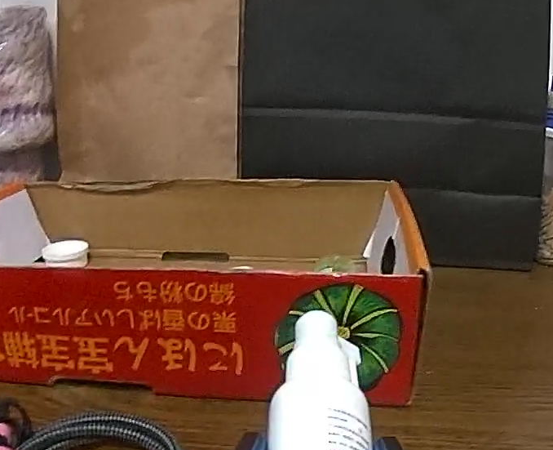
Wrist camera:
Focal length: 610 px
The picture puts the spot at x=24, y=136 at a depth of 58 centimetres.
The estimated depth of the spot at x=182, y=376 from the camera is 30 centimetres.
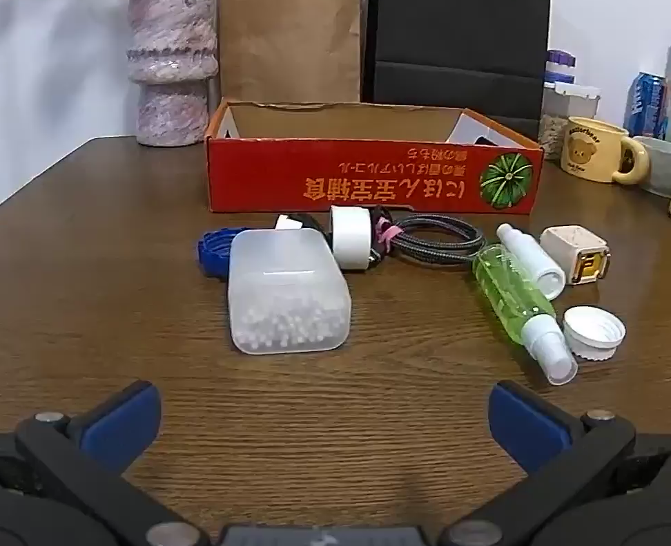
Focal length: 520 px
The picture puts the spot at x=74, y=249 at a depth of 39 centimetres.
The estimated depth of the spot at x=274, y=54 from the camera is 70 centimetres.
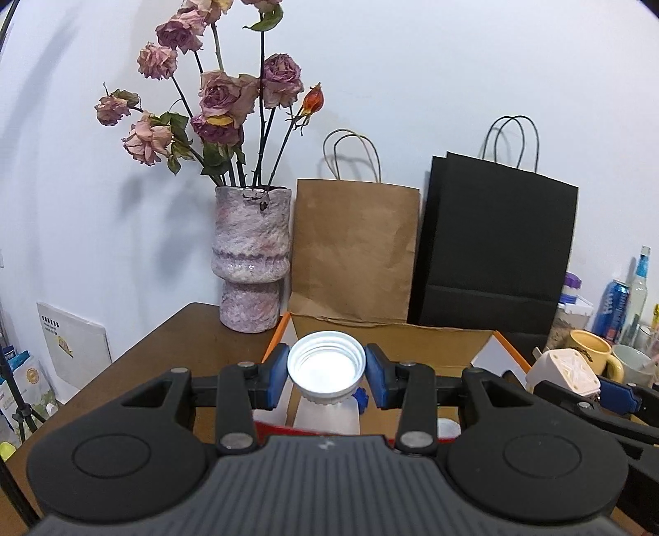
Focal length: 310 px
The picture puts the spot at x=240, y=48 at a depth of 48 centimetres.
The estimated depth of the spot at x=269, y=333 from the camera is 52 centimetres.
